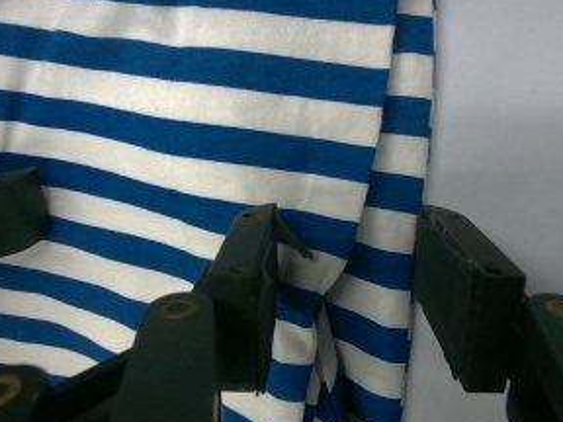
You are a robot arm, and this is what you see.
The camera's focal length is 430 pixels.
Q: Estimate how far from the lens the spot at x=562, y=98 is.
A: 92 mm
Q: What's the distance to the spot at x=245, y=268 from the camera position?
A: 66 mm
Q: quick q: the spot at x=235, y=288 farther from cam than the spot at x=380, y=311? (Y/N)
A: N
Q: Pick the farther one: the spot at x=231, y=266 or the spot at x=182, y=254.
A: the spot at x=182, y=254
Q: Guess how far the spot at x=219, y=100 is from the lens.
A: 105 mm
